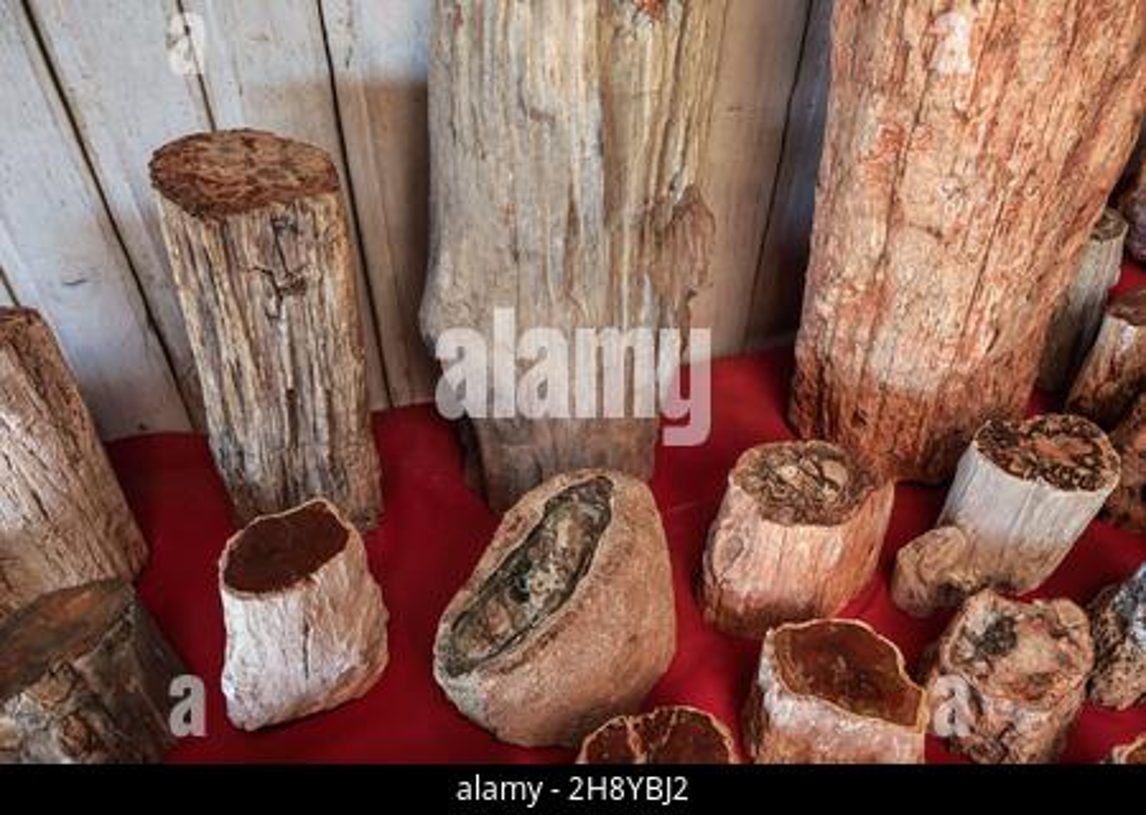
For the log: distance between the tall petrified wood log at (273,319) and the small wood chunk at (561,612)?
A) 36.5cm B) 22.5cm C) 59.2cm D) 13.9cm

A) 36.5cm

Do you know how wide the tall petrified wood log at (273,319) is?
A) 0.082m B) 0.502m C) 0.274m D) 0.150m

D) 0.150m

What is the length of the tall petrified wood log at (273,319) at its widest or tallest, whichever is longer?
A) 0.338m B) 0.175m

A) 0.338m

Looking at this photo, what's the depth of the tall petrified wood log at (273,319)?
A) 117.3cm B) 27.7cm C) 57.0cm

A) 117.3cm

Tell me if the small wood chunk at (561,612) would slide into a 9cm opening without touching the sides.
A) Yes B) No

B) No

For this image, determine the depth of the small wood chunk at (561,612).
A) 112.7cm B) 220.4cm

A) 112.7cm

